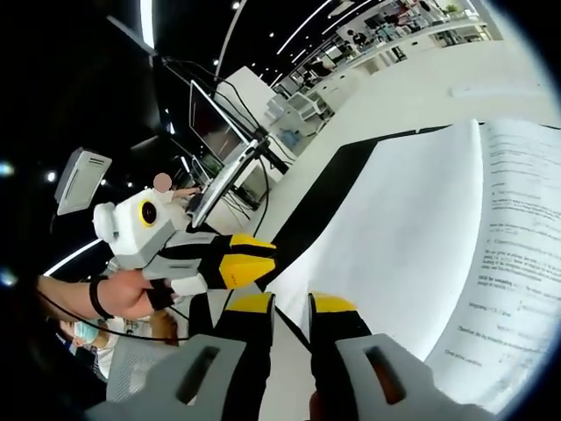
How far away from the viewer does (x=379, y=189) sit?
0.216 meters

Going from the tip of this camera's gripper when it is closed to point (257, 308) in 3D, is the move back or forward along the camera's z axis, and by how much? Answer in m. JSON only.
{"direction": "back", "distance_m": 0.041}

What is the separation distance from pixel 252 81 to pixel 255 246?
16.241 ft

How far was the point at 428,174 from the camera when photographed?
0.534ft

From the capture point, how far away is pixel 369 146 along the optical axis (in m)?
0.305

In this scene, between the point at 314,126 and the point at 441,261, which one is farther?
the point at 314,126

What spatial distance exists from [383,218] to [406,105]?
30.7cm

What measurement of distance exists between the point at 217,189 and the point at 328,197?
296 millimetres

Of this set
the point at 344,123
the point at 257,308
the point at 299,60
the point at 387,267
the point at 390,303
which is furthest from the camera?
the point at 299,60

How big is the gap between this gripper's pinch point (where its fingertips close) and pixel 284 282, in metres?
0.119

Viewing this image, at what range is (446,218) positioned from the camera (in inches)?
4.65

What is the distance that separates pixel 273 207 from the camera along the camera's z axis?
449 millimetres

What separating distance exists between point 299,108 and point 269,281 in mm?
3303

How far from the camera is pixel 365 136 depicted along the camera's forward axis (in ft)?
1.112

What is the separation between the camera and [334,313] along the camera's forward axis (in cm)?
8.2

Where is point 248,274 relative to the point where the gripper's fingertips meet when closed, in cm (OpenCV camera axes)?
(-3.7, -1.1, 2.4)

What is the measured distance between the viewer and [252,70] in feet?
12.629

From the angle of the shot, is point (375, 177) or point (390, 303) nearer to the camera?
point (390, 303)

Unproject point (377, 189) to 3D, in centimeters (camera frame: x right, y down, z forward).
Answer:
(11.8, -3.4, 22.2)

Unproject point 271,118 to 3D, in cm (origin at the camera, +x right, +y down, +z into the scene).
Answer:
(-37.4, -219.8, 384.0)

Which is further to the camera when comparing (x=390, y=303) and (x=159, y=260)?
(x=159, y=260)

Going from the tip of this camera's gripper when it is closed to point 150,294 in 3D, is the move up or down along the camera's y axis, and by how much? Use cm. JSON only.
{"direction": "down", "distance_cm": 3.1}

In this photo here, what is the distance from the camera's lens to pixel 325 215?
10.80 inches

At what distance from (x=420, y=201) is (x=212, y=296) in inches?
17.30

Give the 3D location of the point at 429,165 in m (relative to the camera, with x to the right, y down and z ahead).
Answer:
(0.169, -0.059, 0.168)

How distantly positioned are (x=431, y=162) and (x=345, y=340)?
8.51 inches

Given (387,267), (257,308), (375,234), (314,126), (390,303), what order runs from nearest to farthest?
(257,308) → (390,303) → (387,267) → (375,234) → (314,126)
